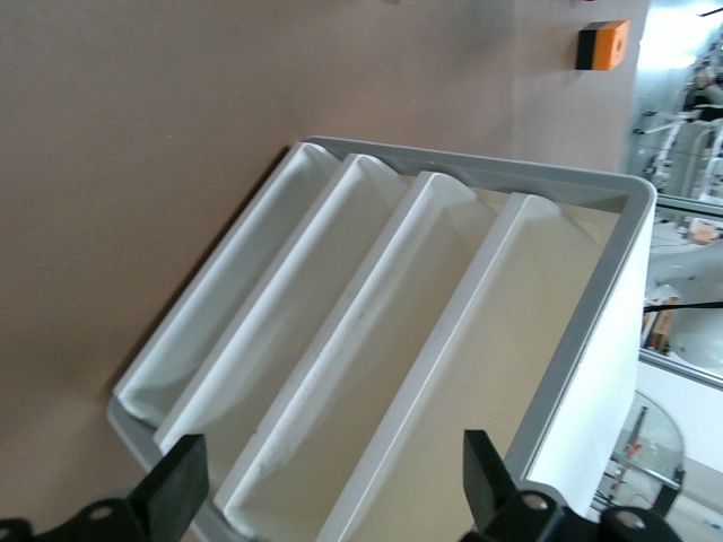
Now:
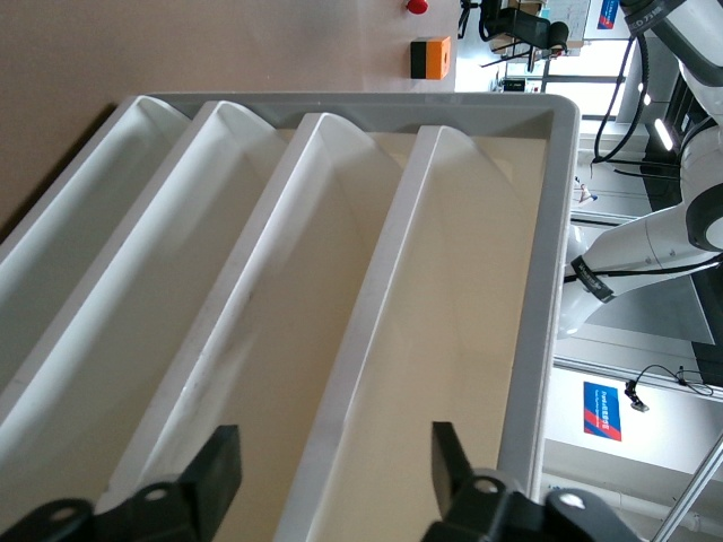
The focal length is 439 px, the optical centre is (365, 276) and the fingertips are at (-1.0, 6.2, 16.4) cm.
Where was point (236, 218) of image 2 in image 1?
[365, 241]
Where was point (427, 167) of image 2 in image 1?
[508, 232]
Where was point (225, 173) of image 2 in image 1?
[361, 205]
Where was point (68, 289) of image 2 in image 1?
[248, 285]
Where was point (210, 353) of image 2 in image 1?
[326, 356]
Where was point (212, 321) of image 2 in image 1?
[329, 335]
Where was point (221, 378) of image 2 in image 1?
[335, 370]
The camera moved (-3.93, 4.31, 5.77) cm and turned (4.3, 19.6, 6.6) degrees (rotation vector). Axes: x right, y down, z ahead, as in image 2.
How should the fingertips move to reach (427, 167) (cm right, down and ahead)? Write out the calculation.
In image 1: (508, 232)
Lens distortion: small
Corrected for the turn = (508, 232) rotated by (-4.3, -19.6, -6.6) degrees = (349, 260)
Shift in y = 260 - 167 = 93 px
Pixels from centre = 260 - 276 = -16 px
Depth = (focal length * move down - pixels from centre * move ahead) / shift = (439 * 4.31 - (-16) * 5.77) / 93 = (1892.09 - (-92.32)) / 93 = 1984.41 / 93 = 21.3 cm
Right of the camera = (x - centre x) * depth / focal length = (427 - 365) * 21.3 / 439 = 3.0 cm
Down from the camera = (y - centre y) * depth / focal length = (167 - 276) * 21.3 / 439 = -5.3 cm
From the fingertips = (right, down, depth) - fingertips = (3.0, -5.3, 21.3) - (-1.0, 6.2, 16.4) = (4.0, -11.5, 4.9) cm
Would the fingertips close on that exact spot? no
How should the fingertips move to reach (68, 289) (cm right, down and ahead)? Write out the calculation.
In image 1: (248, 285)
Lens distortion: small
Corrected for the turn = (248, 285) rotated by (-4.3, -19.6, -6.6) degrees = (66, 348)
Shift in y = 348 - 289 = 59 px
Pixels from centre = 348 - 276 = 72 px
Depth = (focal length * move down - pixels from centre * move ahead) / shift = (439 * 4.31 - 72 * 5.77) / 59 = (1892.09 - 415.44) / 59 = 1476.65 / 59 = 25.0 cm
Right of the camera ~ -17.1 cm
Down from the camera ~ 0.8 cm
From the fingertips = (right, down, depth) - fingertips = (-17.1, 0.8, 25.0) - (-1.0, 6.2, 16.4) = (-16.1, -5.4, 8.6) cm
Would the fingertips close on that exact spot? no
